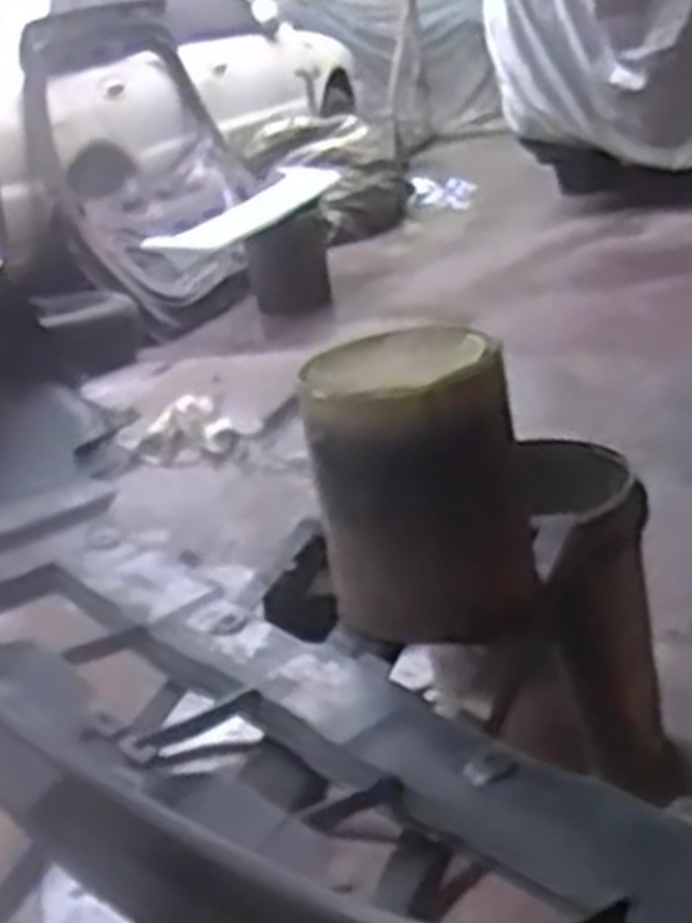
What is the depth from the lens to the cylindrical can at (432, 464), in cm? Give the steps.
Edge pixels: (395, 327), (447, 642)
True size across the line of sight ~ 25.8 cm
Size in pixels = sqrt((447 - 395)**2 + (642 - 327)**2) = 319 px
Focal length ~ 1350 px
Depth = focal length * true size / size in pixels = 1350 * 25.8 / 319 = 109.2 cm
